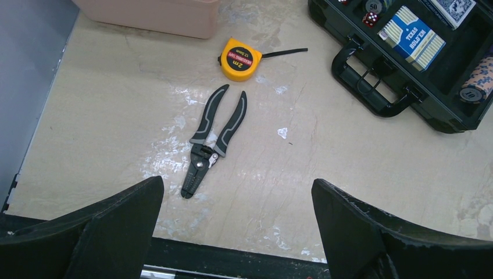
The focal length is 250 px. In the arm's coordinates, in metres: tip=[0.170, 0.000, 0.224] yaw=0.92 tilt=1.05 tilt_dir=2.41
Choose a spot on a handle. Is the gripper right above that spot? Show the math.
Handle: pixel (231, 126)
Going straight down, the gripper lands at: (222, 188)
Offset right in the image ≈ 0.010 m
Offset up in the image ≈ 0.089 m
Image right, in the arm's axes = (cos(yaw), sin(yaw)) = (cos(0.92), sin(0.92)) = (0.606, 0.796)
Image up, in the arm's axes = (-sin(yaw), cos(yaw)) = (-0.796, 0.606)
Move = offset right · image right + offset up · image up = 0.010 · (0.606, 0.796) + 0.089 · (-0.796, 0.606) = (-0.065, 0.062) m
Target = tip + move = (0.170, 0.000) + (-0.065, 0.062) = (0.105, 0.062) m
Distance to move = √((-0.065)² + 0.062²) = 0.090 m
Lined up (within 0.02 m)? 0.090 ≥ 0.02, so no
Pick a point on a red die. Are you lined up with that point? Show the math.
Red die: pixel (370, 18)
Going straight down, the gripper lands at: (222, 188)
Offset right in the image ≈ 0.225 m
Offset up in the image ≈ 0.266 m
Image right, in the arm's axes = (cos(yaw), sin(yaw)) = (cos(0.92), sin(0.92)) = (0.606, 0.796)
Image up, in the arm's axes = (-sin(yaw), cos(yaw)) = (-0.796, 0.606)
Move = offset right · image right + offset up · image up = 0.225 · (0.606, 0.796) + 0.266 · (-0.796, 0.606) = (-0.075, 0.340) m
Target = tip + move = (0.170, 0.000) + (-0.075, 0.340) = (0.095, 0.340) m
Distance to move = √((-0.075)² + 0.340²) = 0.348 m
Lined up (within 0.02 m)? 0.348 ≥ 0.02, so no
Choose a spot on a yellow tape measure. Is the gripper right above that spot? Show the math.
Yellow tape measure: pixel (240, 58)
Going straight down, the gripper lands at: (222, 188)
Offset right in the image ≈ 0.020 m
Offset up in the image ≈ 0.193 m
Image right, in the arm's axes = (cos(yaw), sin(yaw)) = (cos(0.92), sin(0.92)) = (0.606, 0.796)
Image up, in the arm's axes = (-sin(yaw), cos(yaw)) = (-0.796, 0.606)
Move = offset right · image right + offset up · image up = 0.020 · (0.606, 0.796) + 0.193 · (-0.796, 0.606) = (-0.142, 0.133) m
Target = tip + move = (0.170, 0.000) + (-0.142, 0.133) = (0.028, 0.133) m
Distance to move = √((-0.142)² + 0.133²) = 0.195 m
Lined up (within 0.02 m)? 0.195 ≥ 0.02, so no
